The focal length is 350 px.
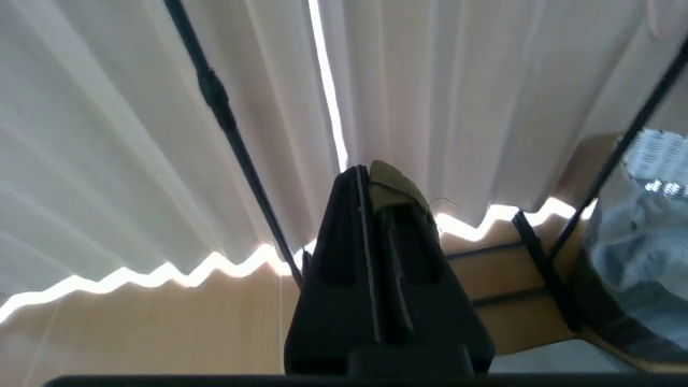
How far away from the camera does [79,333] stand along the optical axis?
119.5 cm

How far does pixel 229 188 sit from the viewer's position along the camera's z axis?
97.8 centimetres

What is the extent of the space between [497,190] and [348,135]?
0.572m

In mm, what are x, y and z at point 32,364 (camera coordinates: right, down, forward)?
(-1014, 572, 1154)

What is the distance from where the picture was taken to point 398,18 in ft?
2.091

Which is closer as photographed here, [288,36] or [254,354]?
[288,36]

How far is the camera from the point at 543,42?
708 millimetres

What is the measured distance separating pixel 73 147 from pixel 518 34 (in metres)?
0.960

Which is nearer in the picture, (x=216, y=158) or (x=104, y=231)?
(x=216, y=158)

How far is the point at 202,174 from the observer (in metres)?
0.885

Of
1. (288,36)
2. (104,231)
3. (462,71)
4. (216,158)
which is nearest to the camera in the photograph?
(288,36)

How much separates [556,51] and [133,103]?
85.5 cm

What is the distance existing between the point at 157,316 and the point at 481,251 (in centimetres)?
111.3

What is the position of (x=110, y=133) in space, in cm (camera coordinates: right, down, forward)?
(-51.2, -12.9, 77.9)

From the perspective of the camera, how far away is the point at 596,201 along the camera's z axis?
33.41 inches

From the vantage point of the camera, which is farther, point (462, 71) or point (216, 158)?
point (216, 158)

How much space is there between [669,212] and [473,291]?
1.867 feet

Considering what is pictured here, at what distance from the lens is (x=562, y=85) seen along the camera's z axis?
799mm

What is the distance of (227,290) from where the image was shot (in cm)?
121.2

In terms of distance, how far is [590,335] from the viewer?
0.974m

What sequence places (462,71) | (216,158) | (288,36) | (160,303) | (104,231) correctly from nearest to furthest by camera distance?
(288,36) < (462,71) < (216,158) < (104,231) < (160,303)

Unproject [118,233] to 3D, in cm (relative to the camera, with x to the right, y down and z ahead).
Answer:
(-66.1, 12.5, 104.3)

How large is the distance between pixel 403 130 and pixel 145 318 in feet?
3.472
